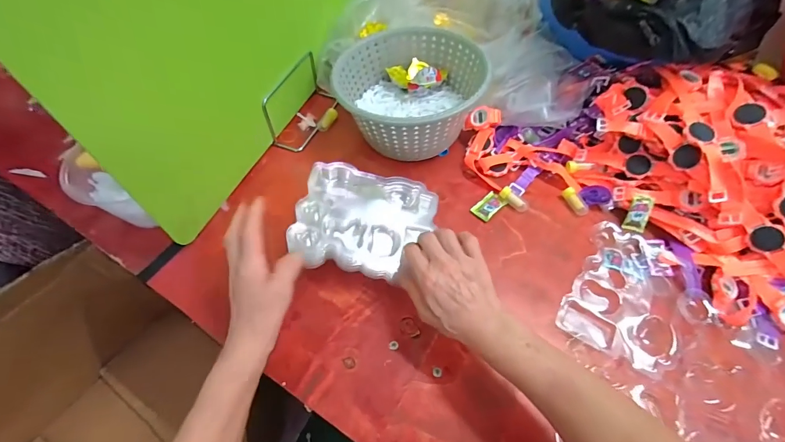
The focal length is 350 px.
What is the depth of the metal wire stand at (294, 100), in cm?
59.1
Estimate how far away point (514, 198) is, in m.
0.53
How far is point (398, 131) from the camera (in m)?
0.50
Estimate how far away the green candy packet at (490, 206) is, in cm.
53.3
